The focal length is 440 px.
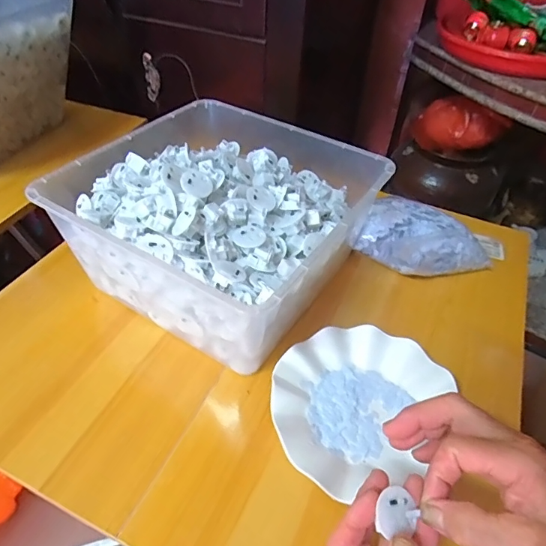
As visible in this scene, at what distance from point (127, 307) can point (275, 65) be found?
1.620 feet

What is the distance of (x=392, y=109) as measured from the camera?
131.4cm

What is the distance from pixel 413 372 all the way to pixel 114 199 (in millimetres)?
371

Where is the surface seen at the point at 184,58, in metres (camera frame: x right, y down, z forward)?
(-0.167, -0.407, 0.823)

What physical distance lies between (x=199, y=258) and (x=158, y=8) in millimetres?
605

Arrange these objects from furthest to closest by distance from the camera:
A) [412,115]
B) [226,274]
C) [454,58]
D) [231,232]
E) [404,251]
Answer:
[412,115], [454,58], [404,251], [231,232], [226,274]

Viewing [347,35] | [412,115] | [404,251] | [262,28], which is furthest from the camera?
[412,115]

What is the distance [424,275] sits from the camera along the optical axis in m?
0.574

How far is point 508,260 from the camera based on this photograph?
2.033 feet

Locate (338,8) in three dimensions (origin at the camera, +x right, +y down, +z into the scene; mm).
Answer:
(168, -678, 1116)

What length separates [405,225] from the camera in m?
0.587

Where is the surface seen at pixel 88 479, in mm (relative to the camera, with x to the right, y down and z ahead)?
(-162, 182, 382)

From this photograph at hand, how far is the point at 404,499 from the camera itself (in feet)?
0.963

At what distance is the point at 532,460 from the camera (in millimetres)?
256

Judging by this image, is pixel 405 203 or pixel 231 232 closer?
pixel 231 232

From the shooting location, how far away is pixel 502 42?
92.3 cm

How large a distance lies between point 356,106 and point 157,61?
0.685 m

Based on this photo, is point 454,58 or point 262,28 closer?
point 262,28

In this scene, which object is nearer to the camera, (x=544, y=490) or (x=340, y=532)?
(x=544, y=490)

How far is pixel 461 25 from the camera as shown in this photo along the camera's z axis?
1002 mm

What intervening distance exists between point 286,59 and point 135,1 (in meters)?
0.307

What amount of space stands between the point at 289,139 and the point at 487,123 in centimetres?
73.1

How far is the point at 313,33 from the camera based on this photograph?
3.890 feet
